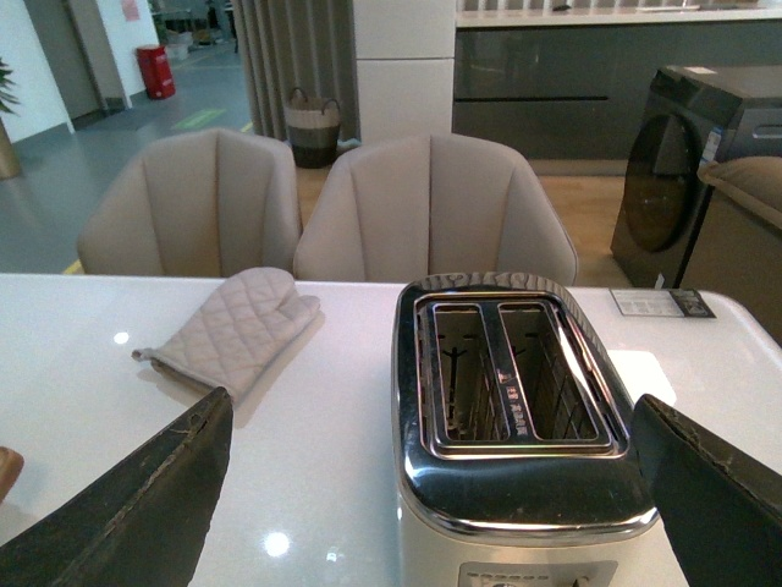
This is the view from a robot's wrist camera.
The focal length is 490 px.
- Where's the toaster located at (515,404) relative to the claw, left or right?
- right
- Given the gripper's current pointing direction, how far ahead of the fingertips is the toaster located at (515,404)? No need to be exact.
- 16cm
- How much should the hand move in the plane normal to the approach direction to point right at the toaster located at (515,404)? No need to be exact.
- 7cm right, 15cm down
